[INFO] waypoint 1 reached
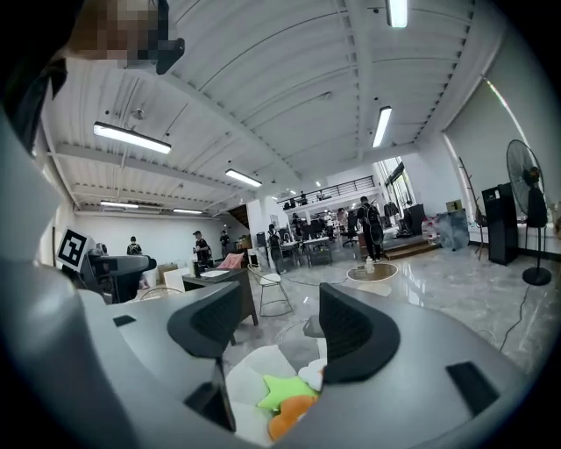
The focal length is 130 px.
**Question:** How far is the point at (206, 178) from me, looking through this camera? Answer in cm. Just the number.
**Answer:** 309

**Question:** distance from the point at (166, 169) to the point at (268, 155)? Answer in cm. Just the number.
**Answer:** 220

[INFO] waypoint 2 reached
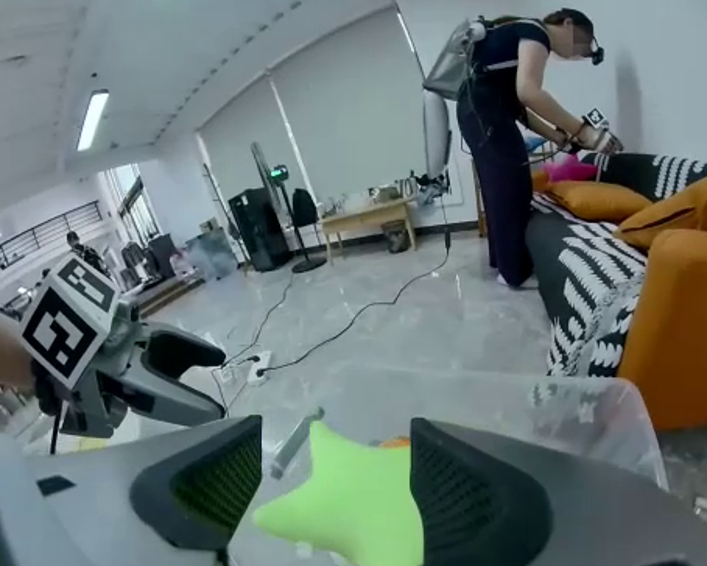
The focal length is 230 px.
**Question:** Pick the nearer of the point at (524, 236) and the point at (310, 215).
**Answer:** point at (524, 236)

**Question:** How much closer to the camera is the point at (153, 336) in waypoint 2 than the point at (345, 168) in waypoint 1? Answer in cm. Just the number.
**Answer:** 333

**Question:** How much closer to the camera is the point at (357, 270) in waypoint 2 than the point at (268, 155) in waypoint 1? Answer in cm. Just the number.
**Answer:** 48

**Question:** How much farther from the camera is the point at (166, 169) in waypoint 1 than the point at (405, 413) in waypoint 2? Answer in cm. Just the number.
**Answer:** 149

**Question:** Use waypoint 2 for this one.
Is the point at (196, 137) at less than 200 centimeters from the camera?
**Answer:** no

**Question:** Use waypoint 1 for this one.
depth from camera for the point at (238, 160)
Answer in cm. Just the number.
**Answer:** 275

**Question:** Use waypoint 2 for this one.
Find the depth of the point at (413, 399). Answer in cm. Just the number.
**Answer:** 71

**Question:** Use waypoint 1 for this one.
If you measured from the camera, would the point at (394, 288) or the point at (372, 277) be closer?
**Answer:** point at (372, 277)

